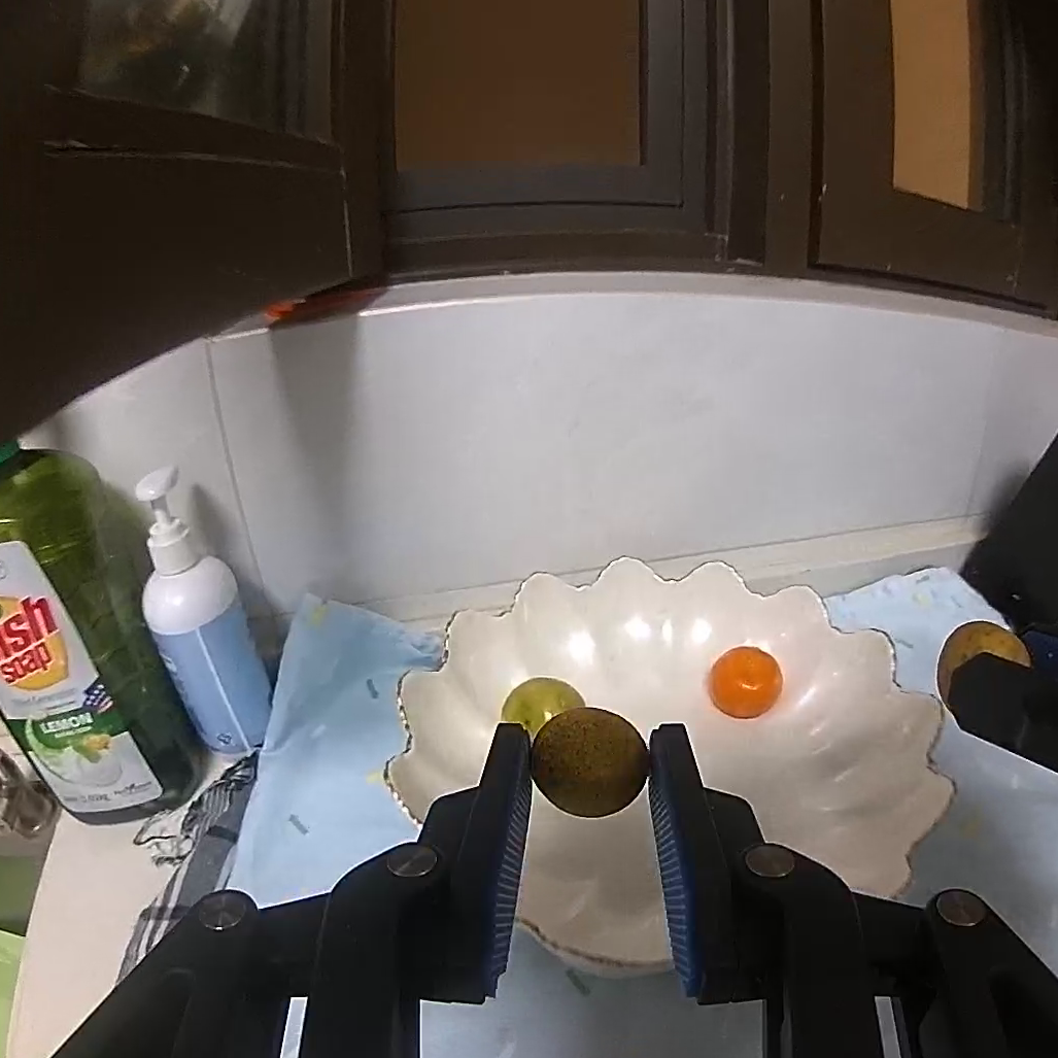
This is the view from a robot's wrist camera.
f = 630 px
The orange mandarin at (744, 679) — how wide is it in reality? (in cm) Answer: 4.7 cm
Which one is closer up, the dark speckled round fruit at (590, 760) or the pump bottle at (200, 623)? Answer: The dark speckled round fruit
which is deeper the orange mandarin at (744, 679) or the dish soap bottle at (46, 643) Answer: The orange mandarin
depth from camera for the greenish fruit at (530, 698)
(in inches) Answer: 13.2 in
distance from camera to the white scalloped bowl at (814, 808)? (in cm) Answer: 31.5 cm
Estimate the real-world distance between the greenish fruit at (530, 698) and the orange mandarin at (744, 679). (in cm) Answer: 12.8 cm
